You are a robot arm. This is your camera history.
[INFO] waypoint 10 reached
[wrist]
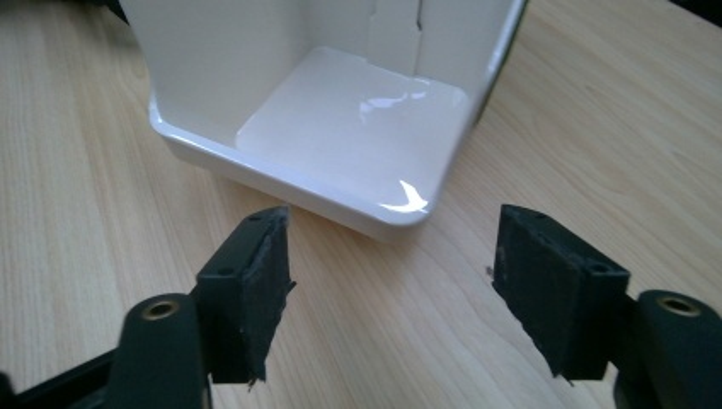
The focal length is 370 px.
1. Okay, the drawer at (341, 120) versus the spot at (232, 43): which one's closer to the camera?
the spot at (232, 43)
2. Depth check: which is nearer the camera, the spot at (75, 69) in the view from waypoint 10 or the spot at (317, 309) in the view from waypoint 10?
the spot at (317, 309) in the view from waypoint 10
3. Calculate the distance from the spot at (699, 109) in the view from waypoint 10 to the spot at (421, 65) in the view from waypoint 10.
8.4 inches
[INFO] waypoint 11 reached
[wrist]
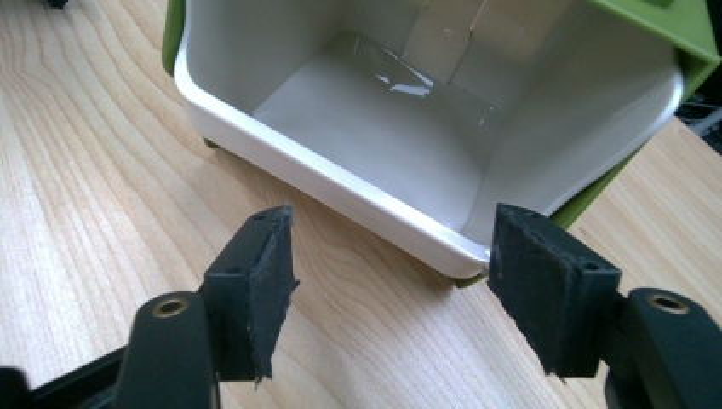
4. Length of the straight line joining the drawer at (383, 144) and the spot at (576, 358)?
6.3 inches
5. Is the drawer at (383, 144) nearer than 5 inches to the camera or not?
no
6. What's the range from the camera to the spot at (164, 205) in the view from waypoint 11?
6.7 inches
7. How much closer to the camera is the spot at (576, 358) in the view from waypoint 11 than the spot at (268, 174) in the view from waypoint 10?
3.5 inches
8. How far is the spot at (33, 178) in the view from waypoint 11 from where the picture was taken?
6.4 inches
